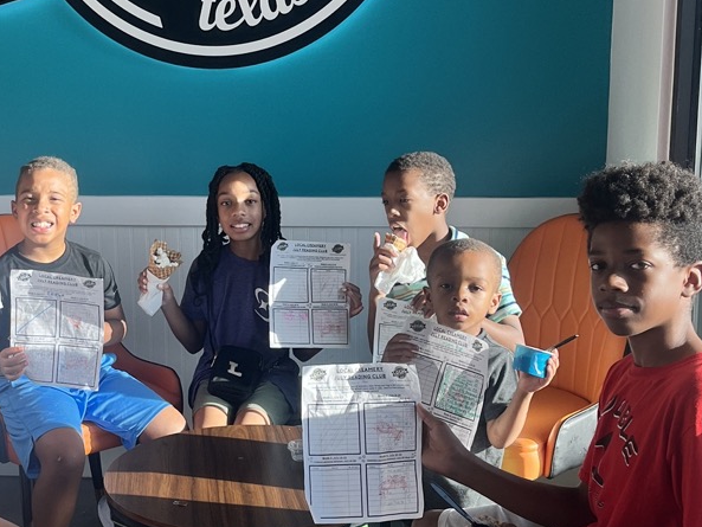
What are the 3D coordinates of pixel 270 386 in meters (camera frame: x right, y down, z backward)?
(-0.22, 0.34, -3.08)

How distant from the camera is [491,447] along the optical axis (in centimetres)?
252

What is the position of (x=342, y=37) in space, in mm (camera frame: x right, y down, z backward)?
(-29, -739, -3659)

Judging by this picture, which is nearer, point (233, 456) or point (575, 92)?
point (233, 456)

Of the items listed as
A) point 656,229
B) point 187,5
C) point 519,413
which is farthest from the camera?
point 187,5

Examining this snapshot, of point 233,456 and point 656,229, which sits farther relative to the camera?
point 233,456

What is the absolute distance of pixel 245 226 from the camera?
3.14 m

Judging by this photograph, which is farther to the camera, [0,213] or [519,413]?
[0,213]

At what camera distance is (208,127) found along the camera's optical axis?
3725 mm

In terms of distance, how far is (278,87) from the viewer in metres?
3.70

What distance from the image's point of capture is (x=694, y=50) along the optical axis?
3121mm

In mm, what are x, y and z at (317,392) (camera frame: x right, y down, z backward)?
(-60, 227, -1972)

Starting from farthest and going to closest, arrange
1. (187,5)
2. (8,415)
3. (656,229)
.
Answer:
(187,5) → (8,415) → (656,229)

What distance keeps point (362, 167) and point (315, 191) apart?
0.18 metres

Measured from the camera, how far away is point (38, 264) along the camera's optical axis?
3.05 meters

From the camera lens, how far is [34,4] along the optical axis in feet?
12.0

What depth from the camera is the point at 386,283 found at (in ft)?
9.60

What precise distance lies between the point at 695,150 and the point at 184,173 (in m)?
1.63

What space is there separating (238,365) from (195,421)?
0.21 meters

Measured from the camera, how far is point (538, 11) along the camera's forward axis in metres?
3.64

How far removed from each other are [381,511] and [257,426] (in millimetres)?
751

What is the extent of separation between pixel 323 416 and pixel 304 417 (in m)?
0.03

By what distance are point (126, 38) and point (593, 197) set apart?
7.44 feet
